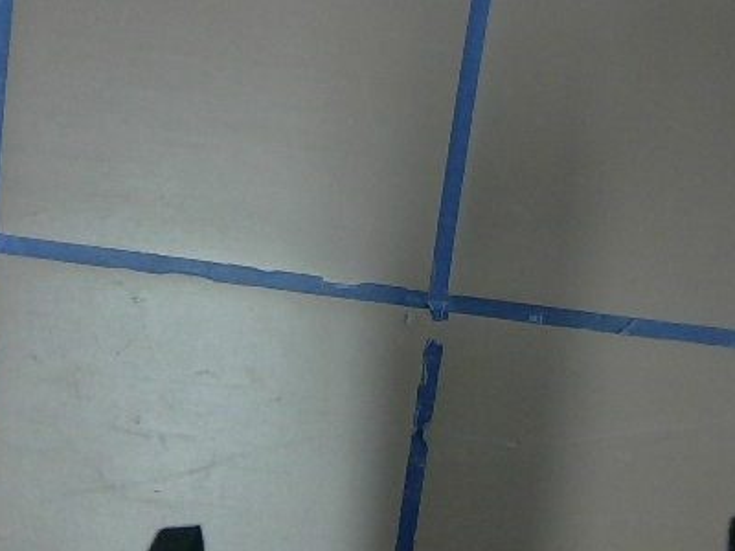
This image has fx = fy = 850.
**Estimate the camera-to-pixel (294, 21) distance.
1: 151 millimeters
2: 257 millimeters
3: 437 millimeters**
3

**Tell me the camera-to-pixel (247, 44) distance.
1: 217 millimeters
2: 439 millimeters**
2

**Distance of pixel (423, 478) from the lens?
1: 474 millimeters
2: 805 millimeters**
1

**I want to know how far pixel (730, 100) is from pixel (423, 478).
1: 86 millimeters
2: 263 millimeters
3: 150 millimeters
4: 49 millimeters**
2

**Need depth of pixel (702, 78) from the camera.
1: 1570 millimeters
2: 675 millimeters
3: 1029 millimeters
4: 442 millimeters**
4

